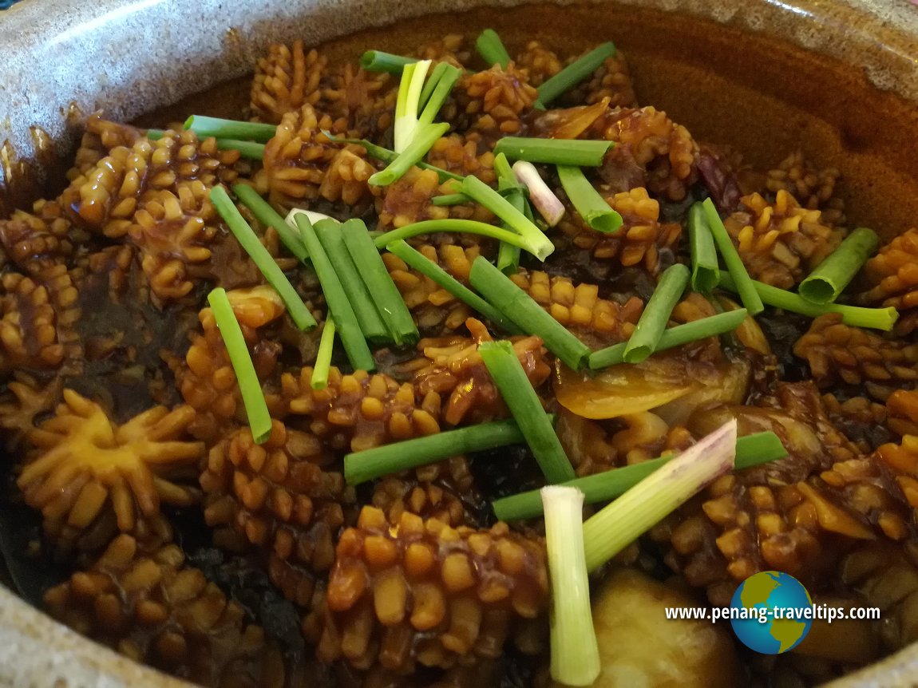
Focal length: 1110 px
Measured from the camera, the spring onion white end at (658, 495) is eight inches away.
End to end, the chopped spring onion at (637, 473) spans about two inches.
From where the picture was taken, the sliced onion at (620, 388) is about eight inches away.
